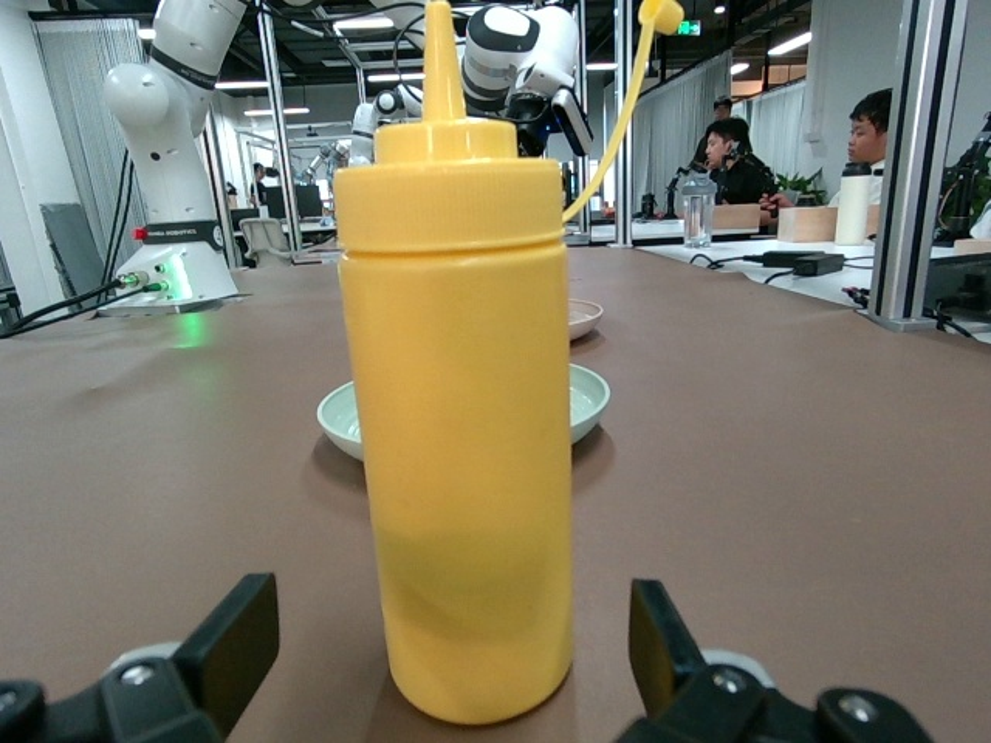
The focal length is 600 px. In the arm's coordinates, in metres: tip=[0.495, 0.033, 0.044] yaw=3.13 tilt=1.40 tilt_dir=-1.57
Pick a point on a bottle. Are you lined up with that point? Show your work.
Bottle: pixel (452, 287)
Where the gripper would land if lowered straight down: (459, 592)
Error right in the image ≈ 0.006 m
Error up in the image ≈ 0.002 m
Image right, in the arm's axes = (cos(yaw), sin(yaw)) = (cos(3.13), sin(3.13)) = (-1.000, 0.012)
Image up, in the arm's axes = (-sin(yaw), cos(yaw)) = (-0.012, -1.000)
Move = error right × image right + error up × image up = 0.006 × (-1.000, 0.012) + 0.002 × (-0.012, -1.000) = (-0.006, -0.002) m
Target = tip + move = (0.495, 0.033) + (-0.006, -0.002) = (0.489, 0.031) m
Distance to move = √((-0.006)² + (-0.002)²) = 0.006 m
Lined up (within 0.02 m)? 0.006 < 0.02, so yes
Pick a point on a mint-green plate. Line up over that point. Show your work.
Mint-green plate: pixel (590, 390)
Where the gripper would land if lowered straight down: (459, 592)
Error right in the image ≈ 0.077 m
Error up in the image ≈ 0.269 m
Image right, in the arm's axes = (cos(yaw), sin(yaw)) = (cos(3.13), sin(3.13)) = (-1.000, 0.012)
Image up, in the arm's axes = (-sin(yaw), cos(yaw)) = (-0.012, -1.000)
Move = error right × image right + error up × image up = 0.077 × (-1.000, 0.012) + 0.269 × (-0.012, -1.000) = (-0.080, -0.268) m
Target = tip + move = (0.495, 0.033) + (-0.080, -0.268) = (0.415, -0.235) m
Distance to move = √((-0.080)² + (-0.268)²) = 0.280 m
Lined up before moving (within 0.02 m)? 0.280 ≥ 0.02, so no
